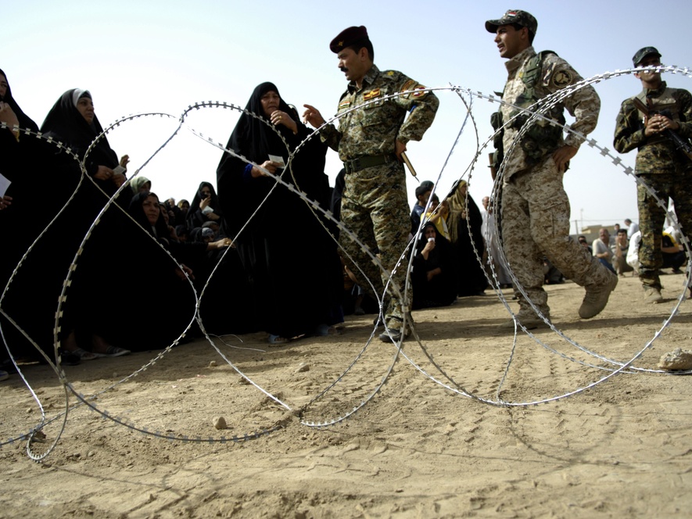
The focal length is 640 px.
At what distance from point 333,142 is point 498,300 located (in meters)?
4.56

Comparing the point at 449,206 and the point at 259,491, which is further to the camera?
the point at 449,206

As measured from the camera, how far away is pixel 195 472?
2.34 metres

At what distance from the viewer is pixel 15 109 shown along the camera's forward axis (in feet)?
16.6

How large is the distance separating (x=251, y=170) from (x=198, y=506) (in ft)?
12.5

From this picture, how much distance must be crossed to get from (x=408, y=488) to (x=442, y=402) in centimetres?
96

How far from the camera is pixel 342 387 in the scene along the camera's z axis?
3.47 m

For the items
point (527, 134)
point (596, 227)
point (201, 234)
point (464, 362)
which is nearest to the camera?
point (464, 362)

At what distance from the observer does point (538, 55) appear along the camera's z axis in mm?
4757

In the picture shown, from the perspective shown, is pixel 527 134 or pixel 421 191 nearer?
pixel 527 134

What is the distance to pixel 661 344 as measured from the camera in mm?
3914

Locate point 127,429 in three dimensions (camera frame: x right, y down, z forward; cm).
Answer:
(-101, 79, 293)

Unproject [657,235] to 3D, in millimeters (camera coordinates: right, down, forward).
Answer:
(2902, -223, 5979)

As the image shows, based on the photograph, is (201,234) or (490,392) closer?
(490,392)

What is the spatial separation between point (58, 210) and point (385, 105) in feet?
8.80

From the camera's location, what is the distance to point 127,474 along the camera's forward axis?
2.38 metres

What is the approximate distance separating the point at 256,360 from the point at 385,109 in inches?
84.6

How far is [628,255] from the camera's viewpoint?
12.1 meters

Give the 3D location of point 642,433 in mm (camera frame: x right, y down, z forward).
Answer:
(1120, 657, 2421)

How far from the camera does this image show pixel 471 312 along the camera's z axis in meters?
7.34

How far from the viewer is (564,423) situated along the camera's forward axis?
2.62 meters

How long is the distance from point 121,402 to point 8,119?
2644 mm

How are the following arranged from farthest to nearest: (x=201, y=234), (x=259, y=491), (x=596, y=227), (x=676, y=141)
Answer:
(x=596, y=227), (x=201, y=234), (x=676, y=141), (x=259, y=491)
